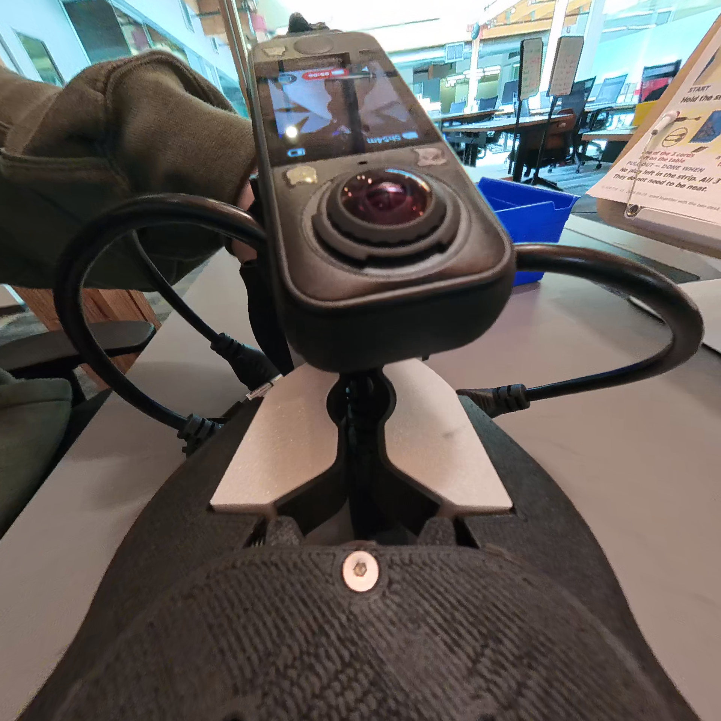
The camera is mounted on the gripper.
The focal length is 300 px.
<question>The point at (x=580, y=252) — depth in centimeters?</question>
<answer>7.0</answer>
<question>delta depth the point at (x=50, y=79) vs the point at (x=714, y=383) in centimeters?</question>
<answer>285.4</answer>
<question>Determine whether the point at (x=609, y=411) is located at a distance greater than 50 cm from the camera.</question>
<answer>Nope</answer>
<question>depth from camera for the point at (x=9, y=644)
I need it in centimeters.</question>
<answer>15.8</answer>
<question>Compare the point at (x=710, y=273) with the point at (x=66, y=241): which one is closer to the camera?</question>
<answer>point at (x=66, y=241)</answer>
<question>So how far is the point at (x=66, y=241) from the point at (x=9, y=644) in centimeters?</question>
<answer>22.6</answer>
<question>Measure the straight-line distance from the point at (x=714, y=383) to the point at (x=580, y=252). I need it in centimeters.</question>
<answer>29.1</answer>
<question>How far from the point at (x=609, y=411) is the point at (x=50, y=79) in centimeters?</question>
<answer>529.3</answer>
